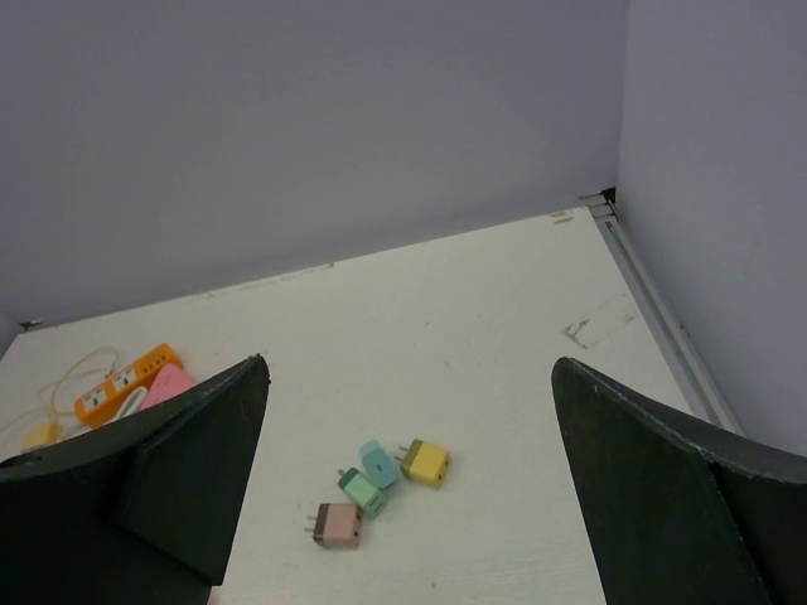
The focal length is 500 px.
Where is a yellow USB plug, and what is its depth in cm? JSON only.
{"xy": [424, 465], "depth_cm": 55.0}
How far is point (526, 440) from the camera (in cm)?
57.2
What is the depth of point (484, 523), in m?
0.521
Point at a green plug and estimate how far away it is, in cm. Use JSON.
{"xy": [354, 484], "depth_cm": 53.9}
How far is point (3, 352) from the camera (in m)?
0.952
